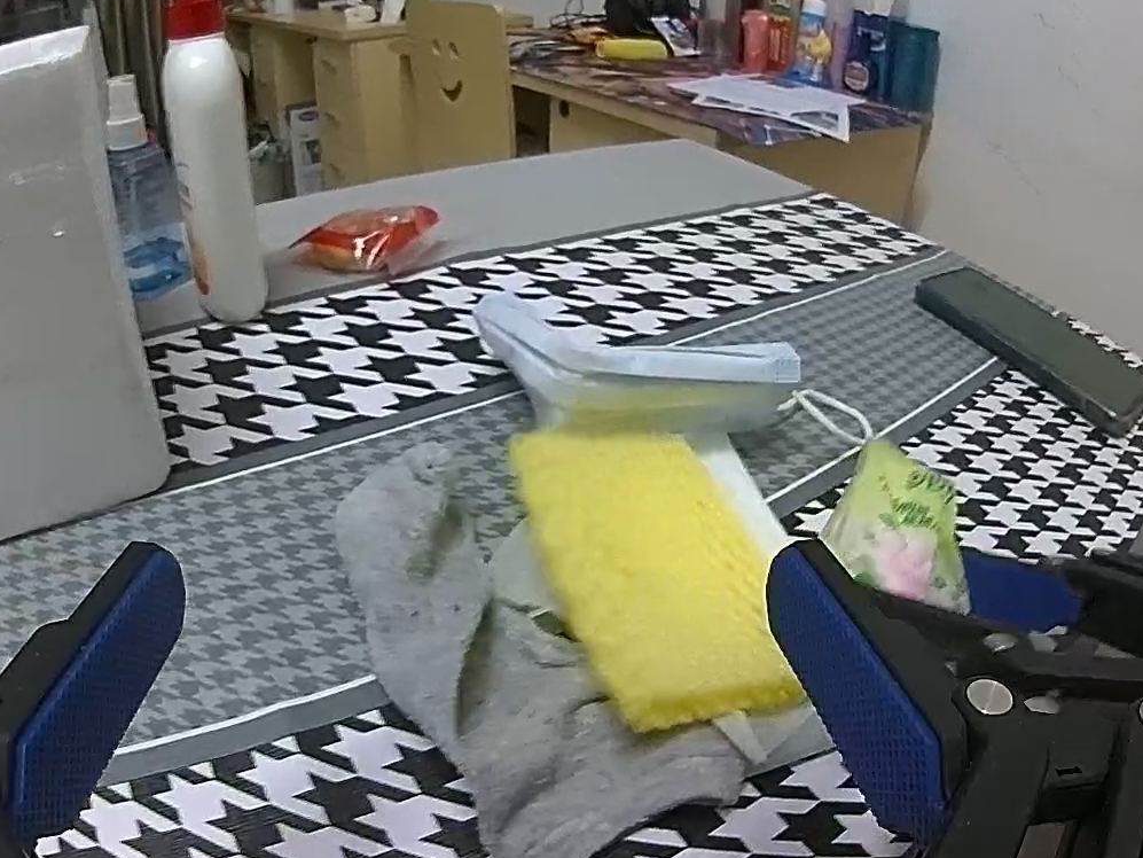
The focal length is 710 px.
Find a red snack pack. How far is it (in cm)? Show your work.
Location: (372, 235)
Opposite edges: (298, 250), (424, 236)
Apparent size = √((424 - 298)² + (250 - 236)²) = 127 px
Real size ≈ 7.7 cm
Depth = focal length × real size / apparent size = 710 × 7.7 / 127 = 43.0 cm
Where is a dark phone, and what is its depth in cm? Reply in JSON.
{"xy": [1030, 344], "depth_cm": 30.2}
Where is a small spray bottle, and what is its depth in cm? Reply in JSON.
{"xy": [141, 219], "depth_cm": 37.0}
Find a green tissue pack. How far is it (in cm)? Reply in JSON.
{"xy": [905, 527], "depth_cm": 15.5}
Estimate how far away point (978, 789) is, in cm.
4.6
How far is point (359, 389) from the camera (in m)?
0.305
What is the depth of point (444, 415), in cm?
28.8
